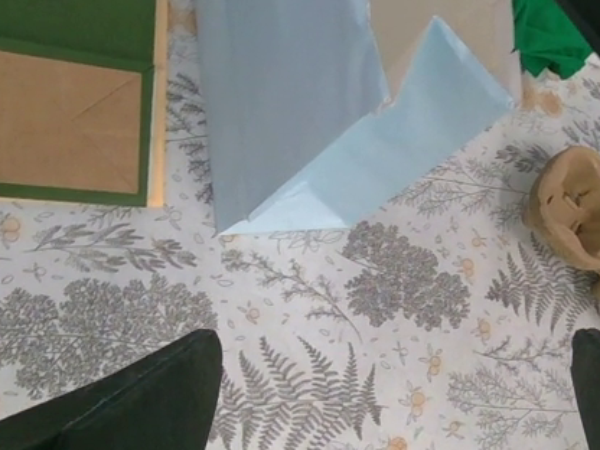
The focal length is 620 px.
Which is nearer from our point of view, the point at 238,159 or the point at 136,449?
the point at 136,449

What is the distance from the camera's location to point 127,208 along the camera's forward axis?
48.2 cm

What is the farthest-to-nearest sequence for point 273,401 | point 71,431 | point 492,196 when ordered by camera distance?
1. point 492,196
2. point 273,401
3. point 71,431

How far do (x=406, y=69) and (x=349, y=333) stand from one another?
29.1cm

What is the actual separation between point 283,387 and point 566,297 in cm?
30.0

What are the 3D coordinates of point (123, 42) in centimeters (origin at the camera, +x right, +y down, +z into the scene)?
(-12.7, -13.4, 49.1)

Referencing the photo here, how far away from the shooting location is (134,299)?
18.42 inches

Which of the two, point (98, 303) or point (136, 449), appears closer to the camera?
point (136, 449)

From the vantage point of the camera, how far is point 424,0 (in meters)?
0.276

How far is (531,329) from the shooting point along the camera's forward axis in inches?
22.17

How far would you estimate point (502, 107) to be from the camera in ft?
0.941

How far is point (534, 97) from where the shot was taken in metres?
0.629

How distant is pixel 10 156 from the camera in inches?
17.92

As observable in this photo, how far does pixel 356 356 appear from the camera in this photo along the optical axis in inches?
19.90

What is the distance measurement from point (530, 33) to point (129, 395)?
54.2cm

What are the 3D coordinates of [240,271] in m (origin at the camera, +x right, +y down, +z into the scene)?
(-0.044, 0.037, 0.495)

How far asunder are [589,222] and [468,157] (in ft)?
0.464

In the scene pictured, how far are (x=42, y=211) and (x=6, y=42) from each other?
117 mm

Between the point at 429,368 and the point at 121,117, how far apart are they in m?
0.314

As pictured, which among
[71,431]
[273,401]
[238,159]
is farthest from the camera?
[273,401]

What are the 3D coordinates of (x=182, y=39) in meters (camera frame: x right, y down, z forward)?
(-0.091, -0.148, 0.526)

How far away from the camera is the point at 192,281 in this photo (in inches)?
18.98
